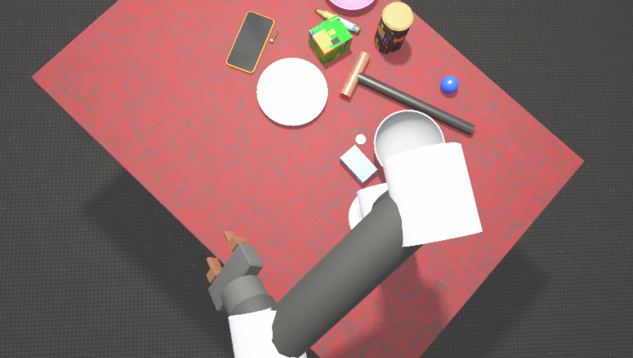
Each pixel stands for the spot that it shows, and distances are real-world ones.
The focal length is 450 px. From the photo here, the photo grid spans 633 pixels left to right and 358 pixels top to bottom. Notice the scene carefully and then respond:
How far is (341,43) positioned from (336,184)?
1.010ft

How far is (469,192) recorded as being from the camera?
0.55m

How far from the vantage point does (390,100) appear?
103.4cm

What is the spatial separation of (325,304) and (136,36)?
0.79m

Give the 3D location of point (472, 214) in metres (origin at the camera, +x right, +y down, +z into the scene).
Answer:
(0.186, 0.042, 0.538)

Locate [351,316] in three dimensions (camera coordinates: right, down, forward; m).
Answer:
(0.073, 0.289, 0.955)

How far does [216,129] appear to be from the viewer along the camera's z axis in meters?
1.01

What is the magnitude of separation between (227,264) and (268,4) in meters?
0.63

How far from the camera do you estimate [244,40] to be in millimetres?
1038

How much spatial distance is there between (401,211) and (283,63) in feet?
1.93

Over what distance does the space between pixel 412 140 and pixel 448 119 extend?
9.1 centimetres

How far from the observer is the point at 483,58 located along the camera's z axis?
203.5cm

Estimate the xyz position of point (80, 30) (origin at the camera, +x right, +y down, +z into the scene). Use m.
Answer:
(-1.032, -0.649, 2.000)

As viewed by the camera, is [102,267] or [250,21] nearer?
[250,21]

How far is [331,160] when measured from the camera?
1008 mm

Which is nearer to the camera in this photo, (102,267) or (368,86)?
(368,86)

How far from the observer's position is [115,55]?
1032mm

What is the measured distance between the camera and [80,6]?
2018 mm

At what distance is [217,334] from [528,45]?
1848mm

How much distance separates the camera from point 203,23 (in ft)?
3.45
